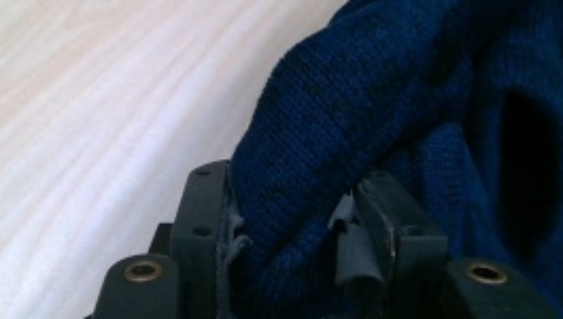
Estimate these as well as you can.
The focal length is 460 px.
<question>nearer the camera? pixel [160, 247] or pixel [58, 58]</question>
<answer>Pixel [160, 247] is closer to the camera.</answer>
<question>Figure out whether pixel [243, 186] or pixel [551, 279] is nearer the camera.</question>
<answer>Pretty sure it's pixel [243, 186].</answer>
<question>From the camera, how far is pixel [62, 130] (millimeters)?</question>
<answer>Somewhere near 207 millimeters.</answer>
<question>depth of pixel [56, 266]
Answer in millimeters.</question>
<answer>It's about 180 millimeters away.</answer>
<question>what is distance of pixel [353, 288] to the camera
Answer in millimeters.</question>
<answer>82 millimeters or so.</answer>
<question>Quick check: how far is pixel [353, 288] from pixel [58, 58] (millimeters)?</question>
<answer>It's about 202 millimeters.</answer>
